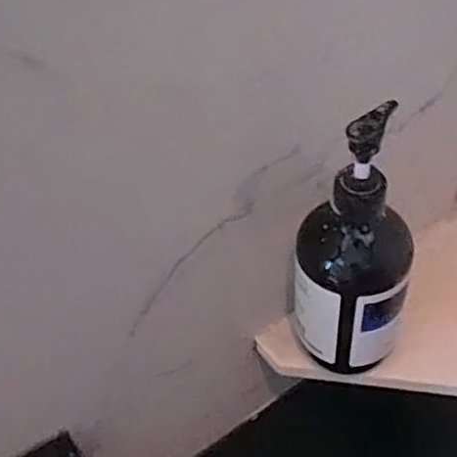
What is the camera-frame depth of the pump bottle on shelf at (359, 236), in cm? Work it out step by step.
Edge pixels: (371, 109), (354, 374)
Real span parallel to the image plane ≈ 16.6 cm
Span in the image = √((371 - 354)² + (374 - 109)²) = 266 px
Focal length ≈ 610 px
Depth = focal length × real span / span in the image = 610 × 16.6 / 266 = 38.1 cm
